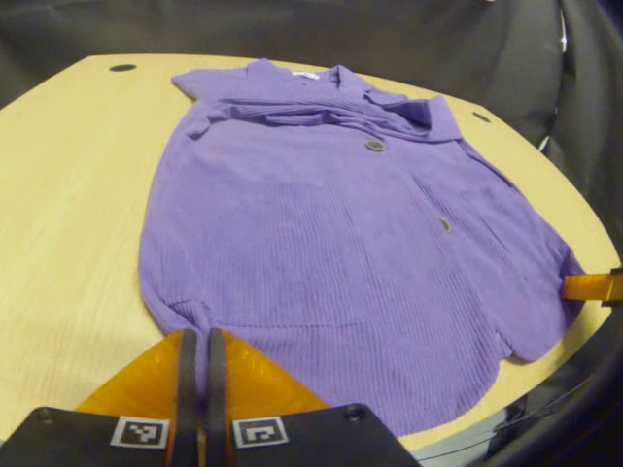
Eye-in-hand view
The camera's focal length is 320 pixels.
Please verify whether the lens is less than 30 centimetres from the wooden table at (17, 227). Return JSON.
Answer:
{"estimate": true}
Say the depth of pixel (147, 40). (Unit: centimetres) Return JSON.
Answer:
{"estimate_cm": 54.9}
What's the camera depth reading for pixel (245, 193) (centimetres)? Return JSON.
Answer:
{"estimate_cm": 26.7}
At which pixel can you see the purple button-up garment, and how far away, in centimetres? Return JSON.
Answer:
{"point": [347, 227], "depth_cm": 26.7}
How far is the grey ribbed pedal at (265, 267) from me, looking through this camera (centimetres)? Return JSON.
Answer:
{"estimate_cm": null}
